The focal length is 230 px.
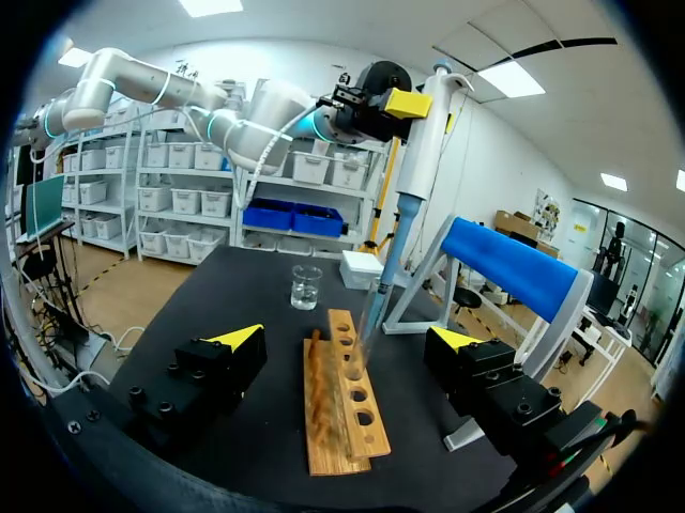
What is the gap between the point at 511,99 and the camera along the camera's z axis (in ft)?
5.775

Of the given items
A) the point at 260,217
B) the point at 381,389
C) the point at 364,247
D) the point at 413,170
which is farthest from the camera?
the point at 364,247

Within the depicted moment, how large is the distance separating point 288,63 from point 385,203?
195.9cm

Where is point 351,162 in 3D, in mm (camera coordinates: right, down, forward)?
(34, -699, 1716)

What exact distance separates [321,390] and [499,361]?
10.09 inches

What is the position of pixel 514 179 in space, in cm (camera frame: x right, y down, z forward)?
(266.4, -114.0, 275.3)

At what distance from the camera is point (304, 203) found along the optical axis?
235.3 centimetres

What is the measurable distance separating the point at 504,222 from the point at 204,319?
3448 mm

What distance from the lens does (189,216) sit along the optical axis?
1680 millimetres

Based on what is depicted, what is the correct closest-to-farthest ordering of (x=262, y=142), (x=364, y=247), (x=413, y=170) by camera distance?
1. (x=413, y=170)
2. (x=262, y=142)
3. (x=364, y=247)

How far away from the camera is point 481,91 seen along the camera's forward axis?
1.936 metres

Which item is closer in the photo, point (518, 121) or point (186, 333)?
point (186, 333)

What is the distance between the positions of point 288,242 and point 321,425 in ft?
6.725

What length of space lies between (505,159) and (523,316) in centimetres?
230.8

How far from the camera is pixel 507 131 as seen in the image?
247.2cm

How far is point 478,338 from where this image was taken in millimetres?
1749

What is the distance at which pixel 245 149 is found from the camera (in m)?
0.329

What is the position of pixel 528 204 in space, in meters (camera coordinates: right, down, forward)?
(3.181, -0.804, 2.976)

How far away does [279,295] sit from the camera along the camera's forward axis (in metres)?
0.512

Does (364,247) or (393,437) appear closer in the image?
(393,437)

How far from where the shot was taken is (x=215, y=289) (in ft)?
1.519

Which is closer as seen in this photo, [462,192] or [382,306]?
[382,306]

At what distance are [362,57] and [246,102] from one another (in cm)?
137.2
